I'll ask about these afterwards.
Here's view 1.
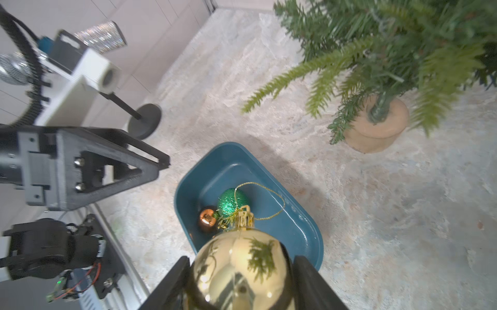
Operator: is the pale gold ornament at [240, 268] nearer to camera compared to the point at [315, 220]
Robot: yes
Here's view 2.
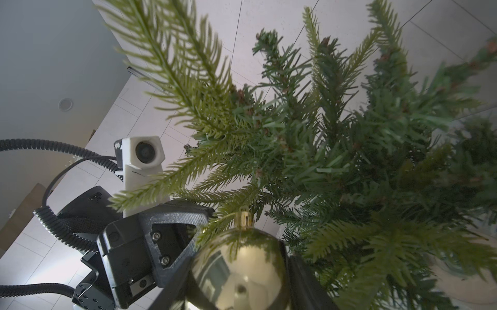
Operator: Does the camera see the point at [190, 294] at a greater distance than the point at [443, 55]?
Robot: no
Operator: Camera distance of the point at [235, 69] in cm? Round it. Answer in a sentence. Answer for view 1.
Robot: The point at [235, 69] appears at a camera distance of 49 centimetres.
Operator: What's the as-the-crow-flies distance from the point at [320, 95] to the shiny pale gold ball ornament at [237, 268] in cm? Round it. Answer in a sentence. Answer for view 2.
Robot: The point at [320, 95] and the shiny pale gold ball ornament at [237, 268] sit about 16 centimetres from each other.
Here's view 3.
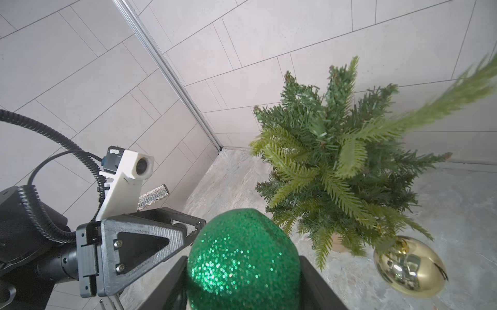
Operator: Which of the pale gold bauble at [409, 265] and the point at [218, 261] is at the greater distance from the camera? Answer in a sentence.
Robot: Depth comparison of the pale gold bauble at [409, 265] and the point at [218, 261]: the farther is the pale gold bauble at [409, 265].
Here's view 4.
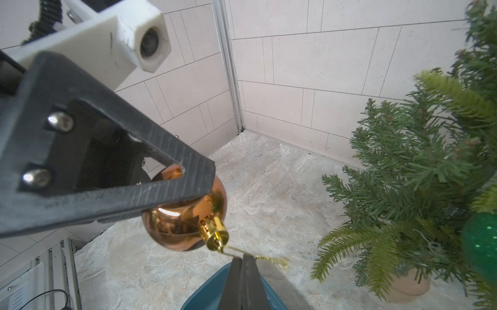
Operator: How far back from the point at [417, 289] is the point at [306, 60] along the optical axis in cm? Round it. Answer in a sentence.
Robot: The point at [306, 60] is farther from the camera than the point at [417, 289] by 22 centimetres.
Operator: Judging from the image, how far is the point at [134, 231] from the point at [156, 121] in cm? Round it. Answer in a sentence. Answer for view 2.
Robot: The direct distance between the point at [134, 231] and the point at [156, 121] works out to 78 centimetres.
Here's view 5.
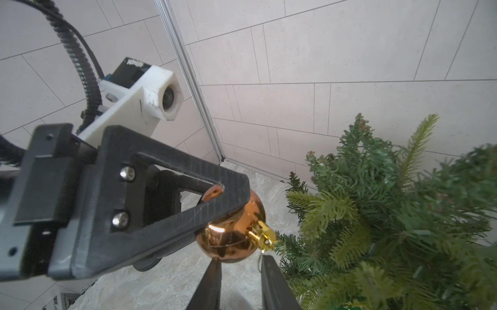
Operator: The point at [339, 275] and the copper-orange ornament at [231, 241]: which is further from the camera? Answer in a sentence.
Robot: Of the point at [339, 275] and the copper-orange ornament at [231, 241], the camera is farther from the point at [339, 275].
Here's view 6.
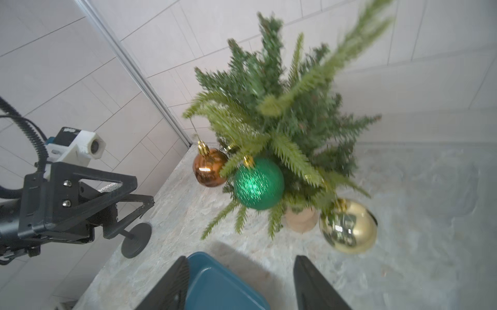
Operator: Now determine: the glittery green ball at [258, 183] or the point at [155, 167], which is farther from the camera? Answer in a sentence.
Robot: As for the glittery green ball at [258, 183] and the point at [155, 167], the farther away is the point at [155, 167].
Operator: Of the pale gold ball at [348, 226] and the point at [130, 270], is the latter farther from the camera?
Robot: yes
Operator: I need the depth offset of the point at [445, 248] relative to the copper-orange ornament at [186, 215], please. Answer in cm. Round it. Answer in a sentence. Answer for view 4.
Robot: The point at [445, 248] sits deeper in the scene than the copper-orange ornament at [186, 215], by 7 centimetres.
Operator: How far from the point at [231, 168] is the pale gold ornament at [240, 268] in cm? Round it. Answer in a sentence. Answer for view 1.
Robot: In the real scene, the pale gold ornament at [240, 268] and the point at [231, 168] are separated by 30 centimetres, point to point.
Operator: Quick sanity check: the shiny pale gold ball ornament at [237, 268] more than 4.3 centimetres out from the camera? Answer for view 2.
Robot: yes
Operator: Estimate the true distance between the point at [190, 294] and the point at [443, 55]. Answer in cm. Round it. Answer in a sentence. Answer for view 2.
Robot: The point at [190, 294] and the point at [443, 55] sit about 43 centimetres from each other.
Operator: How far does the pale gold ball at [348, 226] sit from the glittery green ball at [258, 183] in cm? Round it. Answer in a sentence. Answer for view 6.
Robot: The real-world distance between the glittery green ball at [258, 183] and the pale gold ball at [348, 226] is approximately 11 centimetres.
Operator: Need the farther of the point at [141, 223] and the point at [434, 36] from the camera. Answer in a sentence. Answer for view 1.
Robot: Between the point at [434, 36] and the point at [141, 223], the one that lies farther from the camera is the point at [141, 223].
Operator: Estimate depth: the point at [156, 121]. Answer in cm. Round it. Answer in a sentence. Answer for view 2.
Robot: The camera sees the point at [156, 121] at a depth of 84 centimetres.
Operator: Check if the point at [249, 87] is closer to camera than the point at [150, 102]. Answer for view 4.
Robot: no
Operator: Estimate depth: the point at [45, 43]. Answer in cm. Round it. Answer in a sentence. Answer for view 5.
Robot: The range from the camera to the point at [45, 43] is 42 centimetres.
